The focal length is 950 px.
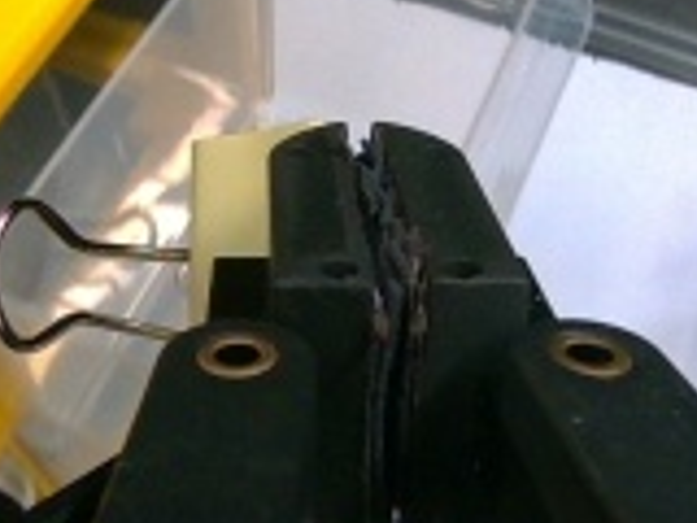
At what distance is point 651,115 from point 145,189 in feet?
1.33

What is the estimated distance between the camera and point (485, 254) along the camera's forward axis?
3.40 inches

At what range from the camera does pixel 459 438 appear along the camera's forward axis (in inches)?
3.38

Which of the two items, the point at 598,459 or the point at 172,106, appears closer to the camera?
the point at 598,459

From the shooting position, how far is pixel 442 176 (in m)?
0.10

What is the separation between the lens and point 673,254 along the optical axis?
0.51 m

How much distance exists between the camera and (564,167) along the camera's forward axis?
0.53 meters

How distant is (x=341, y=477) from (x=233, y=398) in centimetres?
2.0

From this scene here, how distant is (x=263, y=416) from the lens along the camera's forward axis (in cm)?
6.8

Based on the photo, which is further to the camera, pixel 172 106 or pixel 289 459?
pixel 172 106

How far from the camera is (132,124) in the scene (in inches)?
7.59

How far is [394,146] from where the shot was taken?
0.373 ft

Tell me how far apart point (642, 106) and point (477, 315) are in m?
0.50

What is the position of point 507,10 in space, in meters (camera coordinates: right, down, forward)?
(0.035, -0.056, 0.212)

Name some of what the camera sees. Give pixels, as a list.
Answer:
- open drawer (394, 19)
- pale yellow binder clip (233, 193)

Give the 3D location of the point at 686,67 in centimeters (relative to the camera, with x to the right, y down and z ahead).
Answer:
(46.3, -26.9, 132.4)

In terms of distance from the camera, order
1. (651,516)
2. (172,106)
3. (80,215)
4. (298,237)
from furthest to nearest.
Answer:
(172,106), (80,215), (298,237), (651,516)
